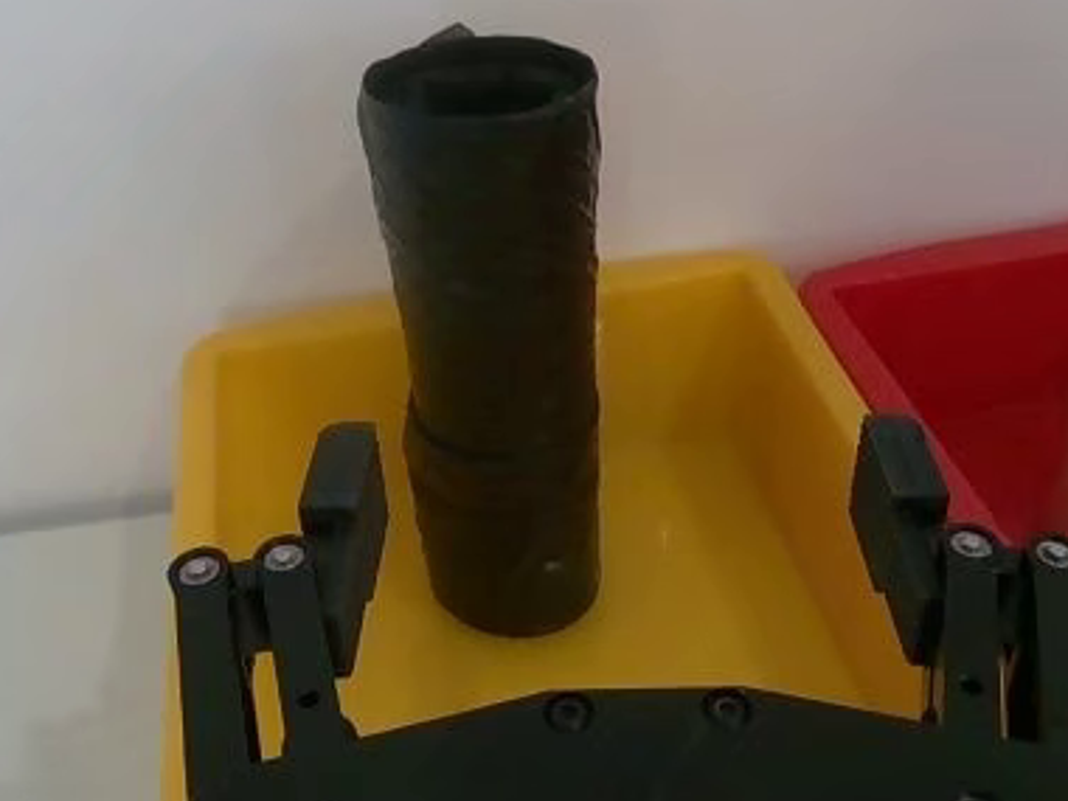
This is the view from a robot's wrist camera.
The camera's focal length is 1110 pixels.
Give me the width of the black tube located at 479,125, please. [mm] Close to 45mm.
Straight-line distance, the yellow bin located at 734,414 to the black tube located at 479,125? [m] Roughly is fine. ~0.19m
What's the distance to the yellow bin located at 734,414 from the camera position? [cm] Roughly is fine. I'd say 39cm.
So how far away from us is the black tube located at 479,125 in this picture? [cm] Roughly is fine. About 22cm.
